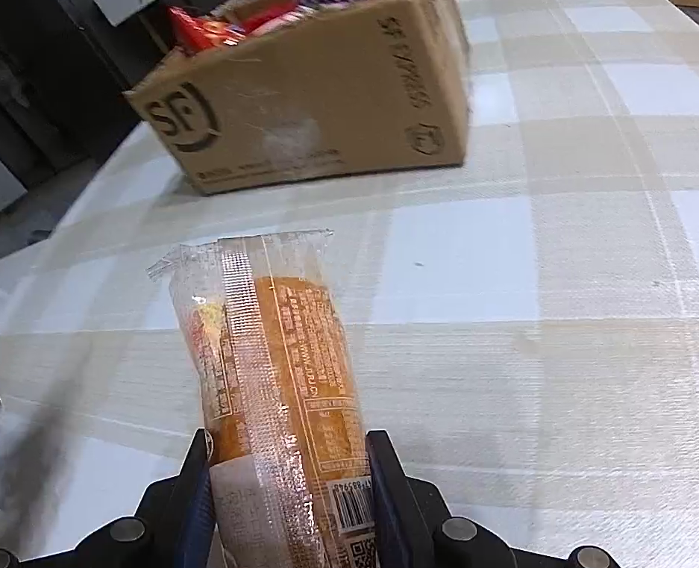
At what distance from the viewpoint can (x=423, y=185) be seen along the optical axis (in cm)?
26.3

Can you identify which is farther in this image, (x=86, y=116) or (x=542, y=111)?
(x=86, y=116)

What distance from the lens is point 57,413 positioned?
250mm

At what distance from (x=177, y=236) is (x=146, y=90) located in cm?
11.5

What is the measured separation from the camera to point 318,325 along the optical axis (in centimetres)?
12.2

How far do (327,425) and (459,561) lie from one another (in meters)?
0.049

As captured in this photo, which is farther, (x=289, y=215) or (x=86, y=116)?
(x=86, y=116)

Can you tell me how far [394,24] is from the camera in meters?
0.200

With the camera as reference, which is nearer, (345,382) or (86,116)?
(345,382)

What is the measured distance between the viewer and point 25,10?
4.795 feet

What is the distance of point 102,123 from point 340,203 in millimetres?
2286

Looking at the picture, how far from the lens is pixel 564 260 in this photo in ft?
0.638

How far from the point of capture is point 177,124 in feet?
0.959

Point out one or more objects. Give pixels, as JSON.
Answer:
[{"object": "clear-wrapped orange cake", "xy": [277, 397]}]

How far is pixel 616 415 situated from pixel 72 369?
322 millimetres

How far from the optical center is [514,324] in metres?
0.182

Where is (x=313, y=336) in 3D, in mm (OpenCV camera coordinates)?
(-9, 14, 119)

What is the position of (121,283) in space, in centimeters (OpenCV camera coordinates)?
(-17.4, -0.3, 32.1)
